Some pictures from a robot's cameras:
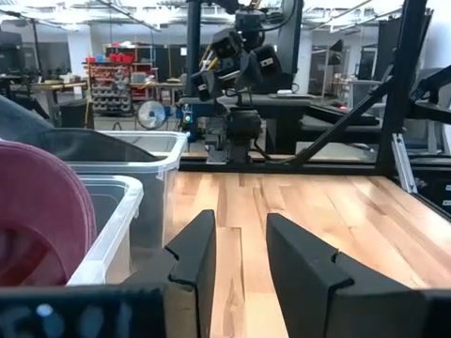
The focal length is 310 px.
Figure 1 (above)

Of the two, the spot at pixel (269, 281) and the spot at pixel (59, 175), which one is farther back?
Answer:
The spot at pixel (269, 281)
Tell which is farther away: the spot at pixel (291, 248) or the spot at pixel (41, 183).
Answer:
The spot at pixel (41, 183)
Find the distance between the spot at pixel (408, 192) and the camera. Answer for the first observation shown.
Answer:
~67.2 centimeters
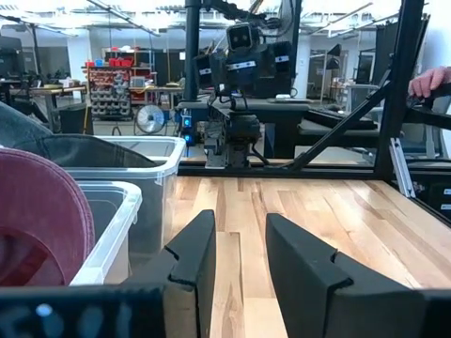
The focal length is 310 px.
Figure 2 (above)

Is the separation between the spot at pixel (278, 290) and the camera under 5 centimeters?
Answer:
Nope
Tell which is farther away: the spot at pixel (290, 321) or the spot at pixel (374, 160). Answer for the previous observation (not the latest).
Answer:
The spot at pixel (374, 160)
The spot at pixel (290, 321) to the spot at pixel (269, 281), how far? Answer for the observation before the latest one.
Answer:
~29.9 centimeters
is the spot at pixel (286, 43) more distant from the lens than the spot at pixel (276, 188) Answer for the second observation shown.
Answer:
Nope
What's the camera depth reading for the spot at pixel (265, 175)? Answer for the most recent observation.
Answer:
~77.2 centimeters
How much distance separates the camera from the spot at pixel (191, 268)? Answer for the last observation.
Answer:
~6.5 centimeters
